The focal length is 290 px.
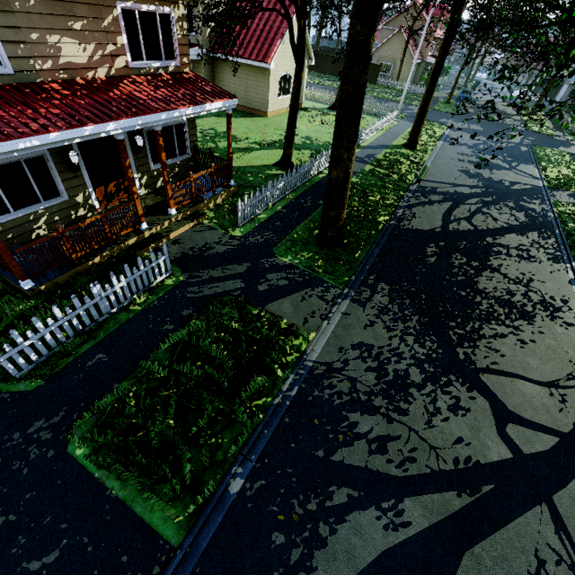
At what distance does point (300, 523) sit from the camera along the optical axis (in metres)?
4.62

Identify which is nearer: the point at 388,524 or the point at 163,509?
the point at 163,509

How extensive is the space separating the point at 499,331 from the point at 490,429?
3.32m

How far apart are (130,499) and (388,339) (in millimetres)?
6318

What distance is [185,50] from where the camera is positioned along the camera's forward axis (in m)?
9.73

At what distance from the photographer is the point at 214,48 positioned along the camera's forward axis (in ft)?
36.2

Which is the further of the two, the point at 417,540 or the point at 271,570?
the point at 417,540

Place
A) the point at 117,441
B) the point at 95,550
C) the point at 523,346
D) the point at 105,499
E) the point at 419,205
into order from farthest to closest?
the point at 419,205 > the point at 523,346 > the point at 117,441 > the point at 105,499 > the point at 95,550

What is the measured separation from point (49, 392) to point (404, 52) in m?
51.9

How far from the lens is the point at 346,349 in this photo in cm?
723

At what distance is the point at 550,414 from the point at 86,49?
1432 cm

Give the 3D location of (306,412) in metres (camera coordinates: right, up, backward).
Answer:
(0.40, -2.59, -5.95)

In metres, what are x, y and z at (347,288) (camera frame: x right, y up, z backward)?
(1.84, -0.04, -8.84)

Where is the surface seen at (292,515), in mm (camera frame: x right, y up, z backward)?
(81, -3713, -4688)

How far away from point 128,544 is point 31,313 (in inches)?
211

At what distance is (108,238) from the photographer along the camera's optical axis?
26.6 feet

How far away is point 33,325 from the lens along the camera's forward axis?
6512 mm

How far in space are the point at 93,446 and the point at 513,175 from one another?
25.0m

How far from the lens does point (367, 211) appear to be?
12.6m

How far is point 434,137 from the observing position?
24.1 metres

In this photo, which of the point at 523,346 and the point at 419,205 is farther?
the point at 419,205

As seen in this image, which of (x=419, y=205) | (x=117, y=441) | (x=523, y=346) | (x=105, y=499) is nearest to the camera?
(x=105, y=499)

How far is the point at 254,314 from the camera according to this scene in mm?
7633
